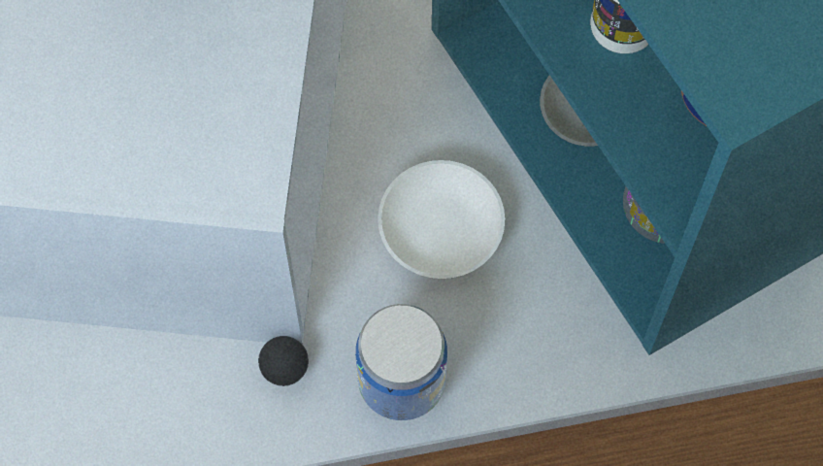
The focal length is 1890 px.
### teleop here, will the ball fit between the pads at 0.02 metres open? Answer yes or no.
no

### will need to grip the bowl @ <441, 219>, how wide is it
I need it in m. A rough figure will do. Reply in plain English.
About 0.1 metres, judging by the image.

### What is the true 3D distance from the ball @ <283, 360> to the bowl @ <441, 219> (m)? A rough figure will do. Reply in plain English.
That's roughly 0.2 metres.

